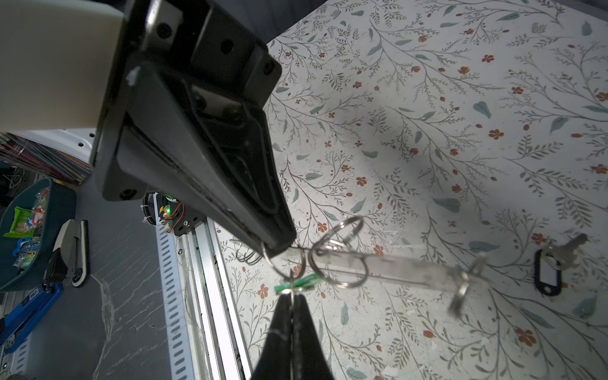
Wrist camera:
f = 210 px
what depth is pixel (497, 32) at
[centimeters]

37.4 centimeters

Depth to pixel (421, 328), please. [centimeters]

25.9 centimeters

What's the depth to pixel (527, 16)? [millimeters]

367 millimeters

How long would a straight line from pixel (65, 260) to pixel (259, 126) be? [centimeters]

58.9 centimeters

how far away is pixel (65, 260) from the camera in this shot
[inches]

17.5 inches

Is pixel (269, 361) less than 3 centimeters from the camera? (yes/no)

no

